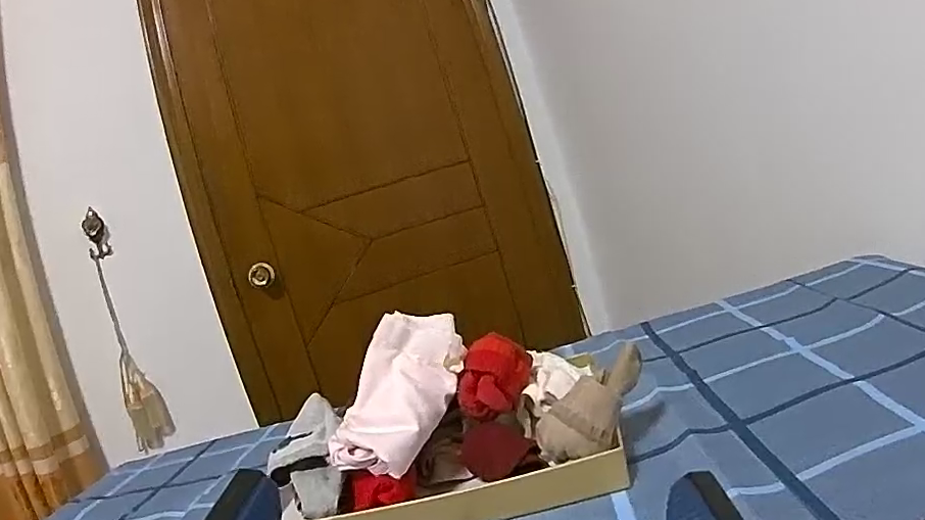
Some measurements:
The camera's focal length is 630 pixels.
In an upside-down mirrored copy of this picture, flipped only top to bottom, which half holds the part of the blue checked tabletop cover at x=858, y=398: left or right?
=> Right
Rotate the picture 90 degrees clockwise: which edge, bottom or top, is the blue checked tabletop cover at x=858, y=398 now closer to?
=> Bottom
